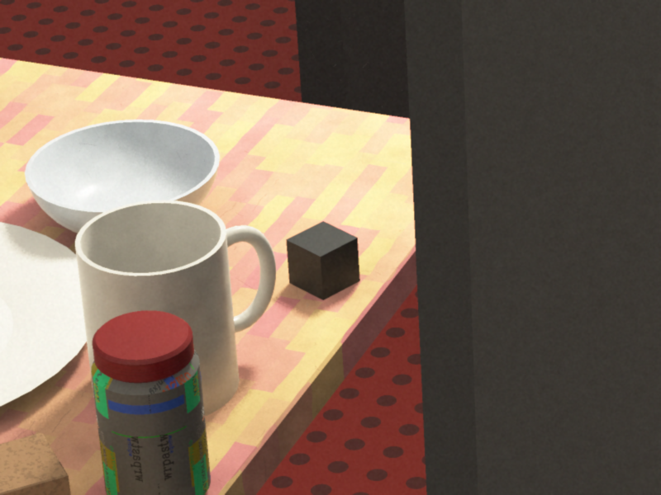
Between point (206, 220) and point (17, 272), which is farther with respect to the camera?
point (17, 272)

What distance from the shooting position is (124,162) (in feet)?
5.921

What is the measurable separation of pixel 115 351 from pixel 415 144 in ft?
1.885

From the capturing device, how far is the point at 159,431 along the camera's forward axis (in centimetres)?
143.4

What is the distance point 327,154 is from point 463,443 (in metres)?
0.916

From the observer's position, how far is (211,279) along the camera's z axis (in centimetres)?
151.9

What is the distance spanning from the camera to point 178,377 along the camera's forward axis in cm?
142.9

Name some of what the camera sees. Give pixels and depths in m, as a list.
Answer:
- bowl [120, 168]: 1.803 m
- jar [149, 406]: 1.425 m

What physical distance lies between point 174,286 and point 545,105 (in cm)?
59.4

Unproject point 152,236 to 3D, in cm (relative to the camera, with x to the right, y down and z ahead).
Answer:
(-10.8, -0.7, 158.3)

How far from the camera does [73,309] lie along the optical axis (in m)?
1.644

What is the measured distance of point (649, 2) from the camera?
3.421 ft

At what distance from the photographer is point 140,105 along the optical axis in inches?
75.49

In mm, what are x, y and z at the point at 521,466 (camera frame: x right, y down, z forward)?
(72, 82, 982)

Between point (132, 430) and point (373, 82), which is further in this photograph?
point (373, 82)

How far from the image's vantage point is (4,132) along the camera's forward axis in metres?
1.892

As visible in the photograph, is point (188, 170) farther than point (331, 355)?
Yes

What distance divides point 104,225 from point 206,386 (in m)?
0.115
